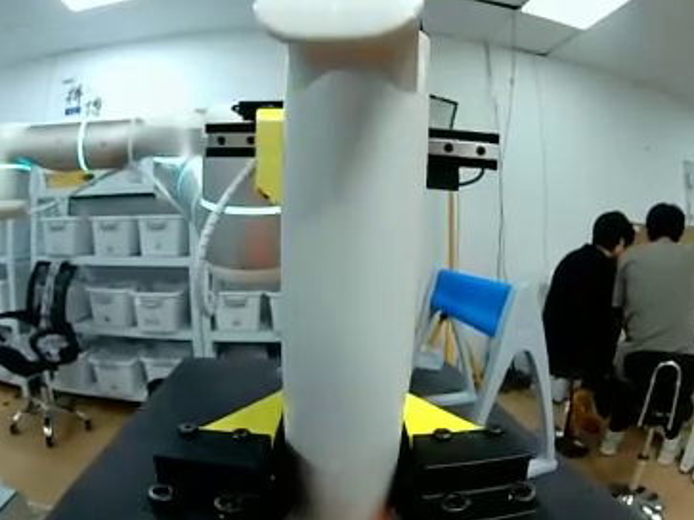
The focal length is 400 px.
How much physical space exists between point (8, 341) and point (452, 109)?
2907 millimetres

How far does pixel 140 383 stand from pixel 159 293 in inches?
23.41

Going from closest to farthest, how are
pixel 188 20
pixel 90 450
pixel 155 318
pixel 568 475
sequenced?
pixel 568 475, pixel 90 450, pixel 155 318, pixel 188 20

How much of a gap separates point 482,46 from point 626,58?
1372 mm

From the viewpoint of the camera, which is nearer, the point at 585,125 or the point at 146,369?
the point at 146,369

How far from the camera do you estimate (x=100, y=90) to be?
2471mm

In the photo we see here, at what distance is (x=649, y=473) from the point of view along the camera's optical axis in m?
1.300

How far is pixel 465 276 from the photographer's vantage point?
1.969 feet

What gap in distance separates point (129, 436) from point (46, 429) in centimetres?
169.3

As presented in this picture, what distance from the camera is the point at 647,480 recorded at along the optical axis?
1254 millimetres

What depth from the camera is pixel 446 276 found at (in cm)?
67.5

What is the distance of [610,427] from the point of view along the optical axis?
155.5 cm

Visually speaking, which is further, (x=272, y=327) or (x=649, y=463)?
(x=272, y=327)

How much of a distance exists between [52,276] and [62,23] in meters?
1.842

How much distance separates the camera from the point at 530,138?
285.7cm

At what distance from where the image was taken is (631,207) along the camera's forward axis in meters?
3.000

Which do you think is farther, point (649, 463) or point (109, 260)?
point (109, 260)

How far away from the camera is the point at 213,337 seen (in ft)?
7.122

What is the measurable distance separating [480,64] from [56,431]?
12.516 ft

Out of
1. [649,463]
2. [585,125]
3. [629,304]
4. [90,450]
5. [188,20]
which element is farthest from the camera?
[585,125]

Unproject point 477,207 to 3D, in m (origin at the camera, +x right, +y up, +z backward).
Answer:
(0.943, 0.379, -2.810)

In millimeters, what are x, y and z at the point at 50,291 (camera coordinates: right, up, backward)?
(-1658, -189, -1816)

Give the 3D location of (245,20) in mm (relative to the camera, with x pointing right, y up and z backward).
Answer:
(-717, 1693, -2433)
